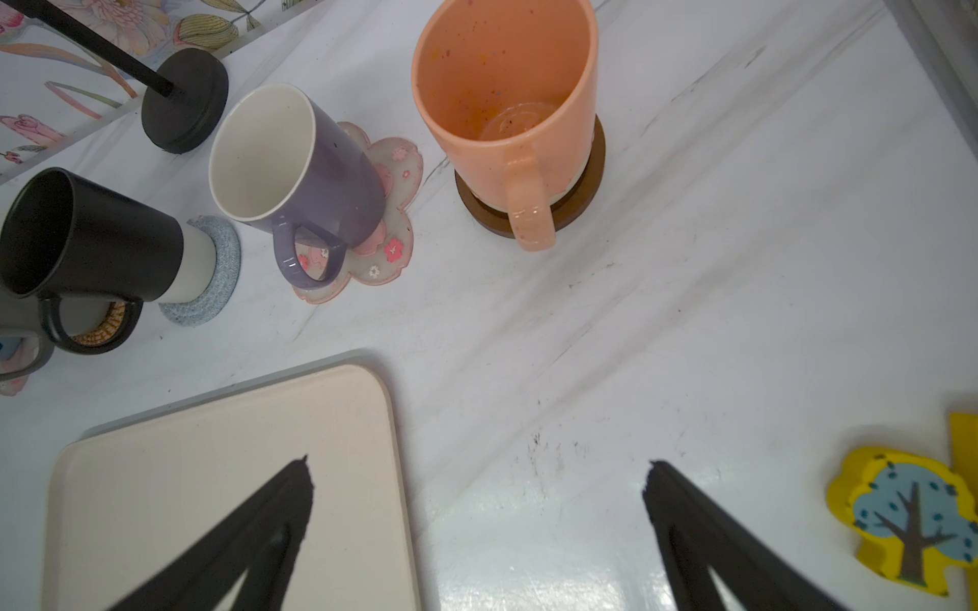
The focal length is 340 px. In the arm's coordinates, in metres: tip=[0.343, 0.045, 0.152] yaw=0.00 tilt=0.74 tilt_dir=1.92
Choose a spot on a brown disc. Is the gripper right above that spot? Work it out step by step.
Brown disc: pixel (587, 195)
Spot straight below the gripper: (535, 416)
Offset right in the image: about 0.043 m
Offset up in the image: about 0.135 m
Image right, in the arm's axes = (cos(yaw), sin(yaw)) = (cos(0.00), sin(0.00)) = (1.000, 0.000)
Image up, in the arm's axes = (-sin(yaw), cos(yaw)) = (0.000, 1.000)
Move = offset right * image right + offset up * image up = 0.043 * (1.000, 0.000) + 0.135 * (0.000, 1.000) = (0.043, 0.135) m
Target = tip + move = (0.343, 0.045) + (0.043, 0.135) = (0.386, 0.180) m
Length of the move = sqrt(0.043^2 + 0.135^2) = 0.142 m
Lined up (within 0.02 m)? 0.142 >= 0.02, so no
